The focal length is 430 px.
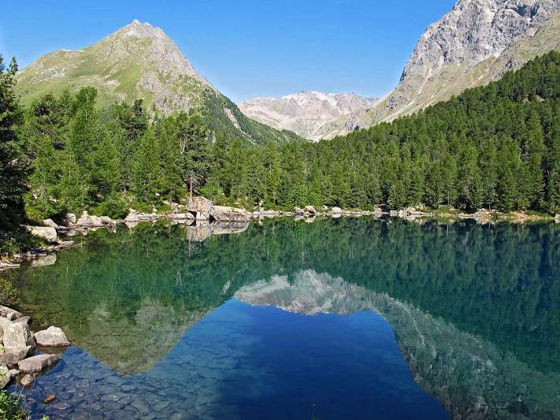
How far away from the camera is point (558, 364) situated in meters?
24.4

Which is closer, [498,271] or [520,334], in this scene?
[520,334]

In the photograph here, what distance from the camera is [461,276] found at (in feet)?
161

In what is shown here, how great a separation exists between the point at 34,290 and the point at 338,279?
2895 centimetres

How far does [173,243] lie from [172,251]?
7314 millimetres

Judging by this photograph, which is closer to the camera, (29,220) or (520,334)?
(520,334)

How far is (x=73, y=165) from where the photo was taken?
7643 centimetres

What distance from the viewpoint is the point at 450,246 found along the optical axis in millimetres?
72513

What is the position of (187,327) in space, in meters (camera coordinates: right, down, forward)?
(-6.25, 7.96, 29.15)

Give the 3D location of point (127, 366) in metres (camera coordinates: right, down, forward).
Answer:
(-7.71, 7.91, 21.72)

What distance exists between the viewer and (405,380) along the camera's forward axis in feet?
71.6

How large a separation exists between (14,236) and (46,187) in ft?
76.7

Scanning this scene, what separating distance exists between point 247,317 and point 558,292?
103 feet

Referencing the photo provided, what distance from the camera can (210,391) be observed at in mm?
19369

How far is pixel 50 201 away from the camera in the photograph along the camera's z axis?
66.7m

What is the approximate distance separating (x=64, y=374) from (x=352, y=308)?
23082mm

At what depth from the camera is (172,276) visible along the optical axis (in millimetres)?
43935

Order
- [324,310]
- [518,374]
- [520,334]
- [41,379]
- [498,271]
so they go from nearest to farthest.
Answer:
1. [41,379]
2. [518,374]
3. [520,334]
4. [324,310]
5. [498,271]

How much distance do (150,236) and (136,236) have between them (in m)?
2.65

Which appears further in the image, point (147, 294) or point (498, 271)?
point (498, 271)

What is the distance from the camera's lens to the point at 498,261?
59.2 m

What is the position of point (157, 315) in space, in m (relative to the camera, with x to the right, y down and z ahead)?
(-8.85, 7.61, 31.00)

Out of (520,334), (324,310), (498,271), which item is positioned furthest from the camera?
(498,271)
